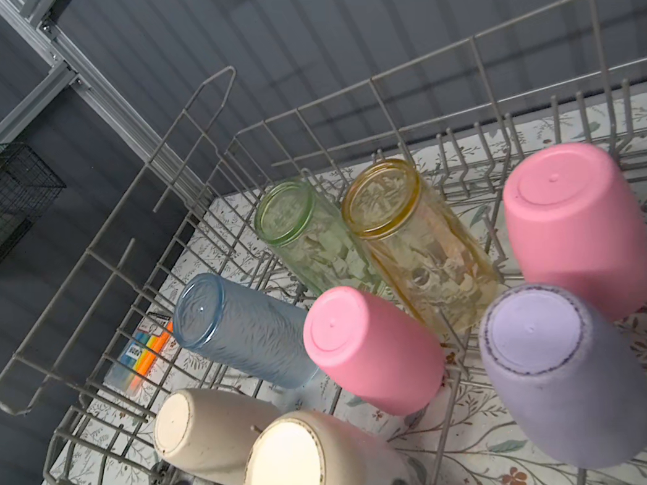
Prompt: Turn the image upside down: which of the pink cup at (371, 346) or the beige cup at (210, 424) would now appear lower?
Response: the pink cup

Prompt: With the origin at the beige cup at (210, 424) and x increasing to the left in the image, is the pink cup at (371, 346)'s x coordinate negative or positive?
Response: negative

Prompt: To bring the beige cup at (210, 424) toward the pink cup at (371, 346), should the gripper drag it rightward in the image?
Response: yes

